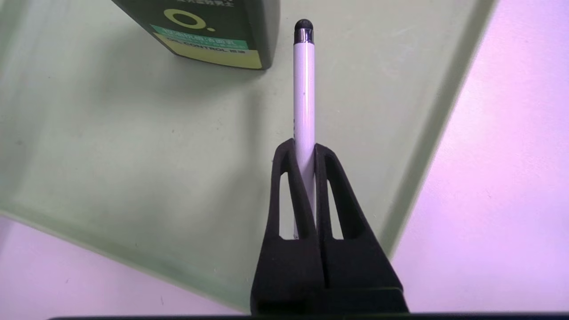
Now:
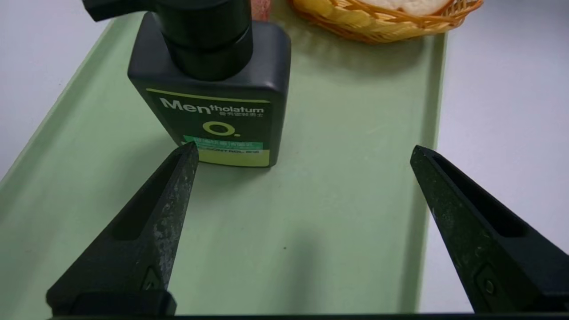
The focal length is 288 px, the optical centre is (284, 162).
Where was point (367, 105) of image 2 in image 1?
out of view
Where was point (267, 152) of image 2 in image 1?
[256, 53]
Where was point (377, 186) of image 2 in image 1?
[388, 106]
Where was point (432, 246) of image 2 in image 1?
[434, 179]
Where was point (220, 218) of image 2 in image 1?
[206, 122]
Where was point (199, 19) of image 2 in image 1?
moved
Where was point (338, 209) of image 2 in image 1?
[338, 127]
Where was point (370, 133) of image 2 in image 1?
[396, 38]
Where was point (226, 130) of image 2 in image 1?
[195, 21]
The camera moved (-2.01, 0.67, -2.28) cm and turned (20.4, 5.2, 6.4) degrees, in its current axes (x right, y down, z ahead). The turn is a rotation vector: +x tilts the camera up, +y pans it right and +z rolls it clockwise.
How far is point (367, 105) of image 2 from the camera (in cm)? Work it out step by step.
Match in image 1: out of view, so can't triangulate
Estimated depth ≈ 23.0 cm
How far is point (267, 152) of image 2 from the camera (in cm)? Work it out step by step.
Match in image 1: (256, 53)
Lens distortion: small
With the camera's turn undone = (256, 53) rotated by (-20.4, -5.2, -6.4) degrees = (226, 164)
Disparity in x = 226 - 267 = -41 px
Pixels from centre = 226 - 284 = -58 px
Depth = (focal length × move right - pixels from centre × move ahead) / disparity = (288 × (-2.01) - (-58) × (-2.28)) / (-41) = (-578.88 - 132.24) / (-41) = -711.12 / (-41) = 17.3 cm
